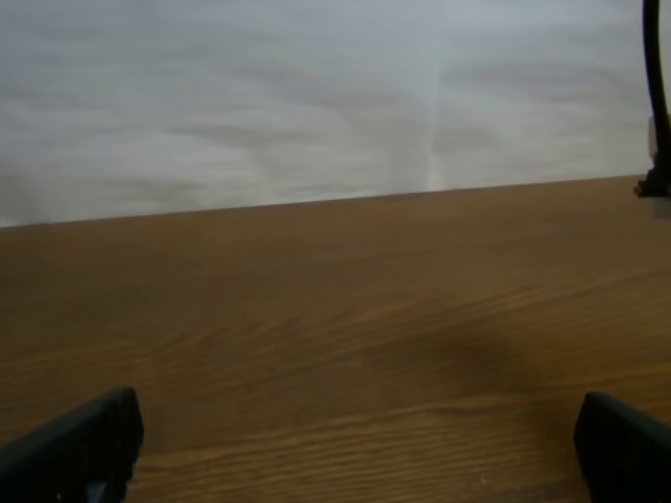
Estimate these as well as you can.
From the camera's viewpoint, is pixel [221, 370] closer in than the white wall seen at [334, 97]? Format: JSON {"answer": true}
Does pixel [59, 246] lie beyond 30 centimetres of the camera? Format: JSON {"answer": true}
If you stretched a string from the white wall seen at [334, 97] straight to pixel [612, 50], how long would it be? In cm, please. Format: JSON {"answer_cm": 40.2}
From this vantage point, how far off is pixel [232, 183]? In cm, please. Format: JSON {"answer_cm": 62.5}
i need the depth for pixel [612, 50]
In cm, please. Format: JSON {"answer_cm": 62.0}
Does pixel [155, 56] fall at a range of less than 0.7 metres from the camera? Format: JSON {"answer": true}
